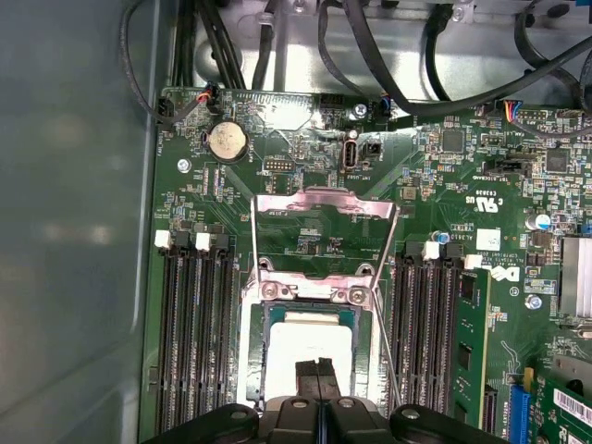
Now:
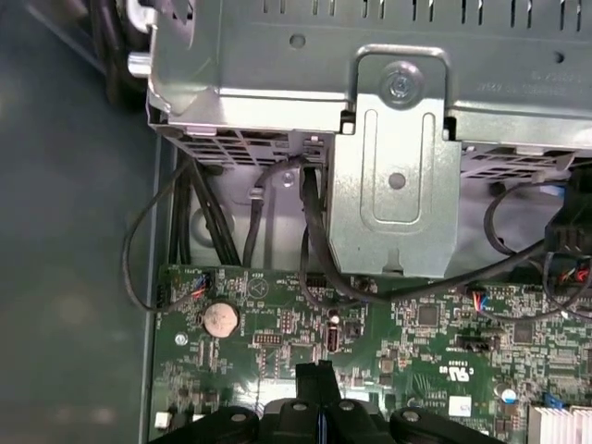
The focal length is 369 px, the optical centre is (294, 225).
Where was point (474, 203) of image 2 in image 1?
[500, 32]
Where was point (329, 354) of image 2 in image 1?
[346, 180]
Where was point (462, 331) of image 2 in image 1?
[490, 158]
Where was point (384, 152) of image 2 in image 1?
out of view
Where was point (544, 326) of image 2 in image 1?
[579, 154]
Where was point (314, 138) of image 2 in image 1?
out of view
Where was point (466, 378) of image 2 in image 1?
[495, 209]
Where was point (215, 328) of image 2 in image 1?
[222, 149]
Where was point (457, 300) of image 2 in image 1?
[484, 124]
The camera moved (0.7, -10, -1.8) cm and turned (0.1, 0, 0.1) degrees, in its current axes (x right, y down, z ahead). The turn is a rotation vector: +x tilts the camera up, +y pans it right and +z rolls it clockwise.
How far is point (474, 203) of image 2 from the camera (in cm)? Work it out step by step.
Same point in image 1: (500, 32)
Lens distortion: small
Without the rotation = (500, 32) rotated by (-0.1, 0, -0.1) degrees = (499, 32)
Parallax in y = 32 - 203 = -171 px
Pixels from centre = 32 - 225 = -193 px
Depth = (focal length · move down - pixels from centre · move ahead) / parallax = (369 · (-10) - (-193) · (-1.8)) / (-171) = (-3690 - 347.4) / (-171) = -4037.4 / (-171) = 23.6 cm
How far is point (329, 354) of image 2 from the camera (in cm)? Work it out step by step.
Same point in image 1: (346, 180)
Lens distortion: small
Without the rotation = (346, 180) rotated by (-0.1, 0, -0.1) degrees = (346, 181)
Parallax in y = 181 - 354 = -173 px
Pixels from centre = 181 - 225 = -44 px
Depth = (focal length · move down - pixels from centre · move ahead) / parallax = (369 · (-10) - (-44) · (-1.8)) / (-173) = (-3690 - 79.2) / (-173) = -3769.2 / (-173) = 21.8 cm
